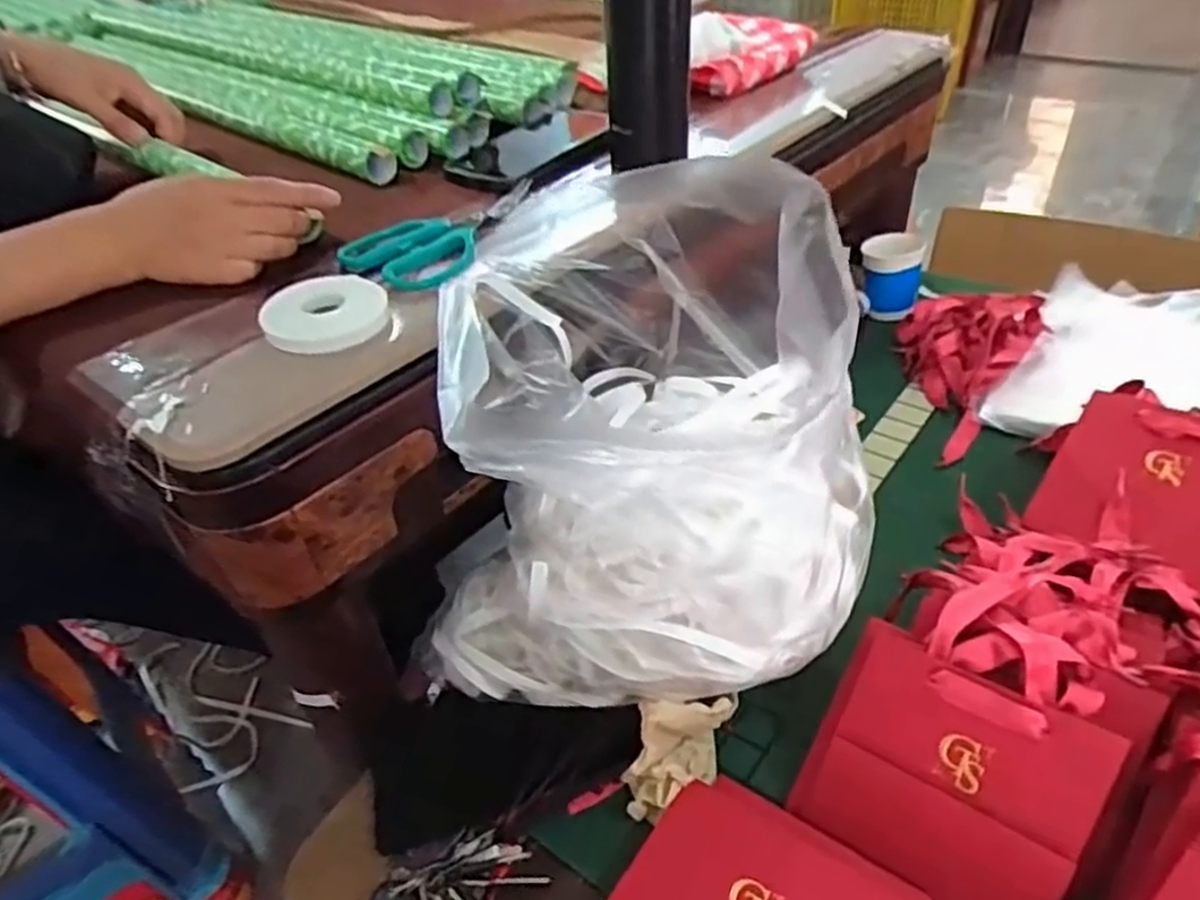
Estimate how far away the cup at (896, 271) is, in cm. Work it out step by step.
Endpoints: (892, 232), (892, 321)
Physical size ≈ 10.3 cm
Size in pixels = 321 − 232 = 89 px
Focal length ≈ 790 px
Depth = focal length × physical size / size in pixels = 790 × 10.3 / 89 = 91.4 cm
